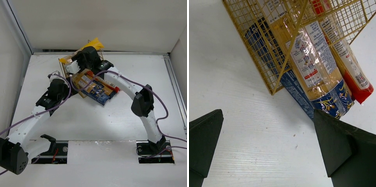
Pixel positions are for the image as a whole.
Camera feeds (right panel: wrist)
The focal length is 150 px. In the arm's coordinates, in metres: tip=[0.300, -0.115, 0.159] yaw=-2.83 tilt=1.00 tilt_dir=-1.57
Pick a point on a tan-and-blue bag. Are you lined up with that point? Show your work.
Tan-and-blue bag: pixel (314, 66)
Spot straight below the gripper: (235, 107)
Error right in the image ≈ 0.101 m
Error up in the image ≈ 0.064 m
Image right, in the arm's axes = (cos(yaw), sin(yaw)) = (cos(-2.83), sin(-2.83)) = (-0.952, -0.307)
Image up, in the arm's axes = (-sin(yaw), cos(yaw)) = (0.307, -0.952)
Move = error right · image right + error up · image up = 0.101 · (-0.952, -0.307) + 0.064 · (0.307, -0.952) = (-0.077, -0.092) m
New position = tip + move = (0.300, -0.115) + (-0.077, -0.092) = (0.223, -0.207) m
Distance to move = √((-0.077)² + (-0.092)²) = 0.120 m
Lined up (within 0.02 m)? 0.120 ≥ 0.02, so no
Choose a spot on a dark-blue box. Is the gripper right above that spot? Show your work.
Dark-blue box: pixel (297, 93)
Spot straight below the gripper: (235, 107)
Error right in the image ≈ 0.118 m
Error up in the image ≈ 0.025 m
Image right, in the arm's axes = (cos(yaw), sin(yaw)) = (cos(-2.83), sin(-2.83)) = (-0.952, -0.307)
Image up, in the arm's axes = (-sin(yaw), cos(yaw)) = (0.307, -0.952)
Move = error right · image right + error up · image up = 0.118 · (-0.952, -0.307) + 0.025 · (0.307, -0.952) = (-0.105, -0.060) m
New position = tip + move = (0.300, -0.115) + (-0.105, -0.060) = (0.195, -0.175) m
Distance to move = √((-0.105)² + (-0.060)²) = 0.121 m
Lined up (within 0.02 m)? 0.121 ≥ 0.02, so no
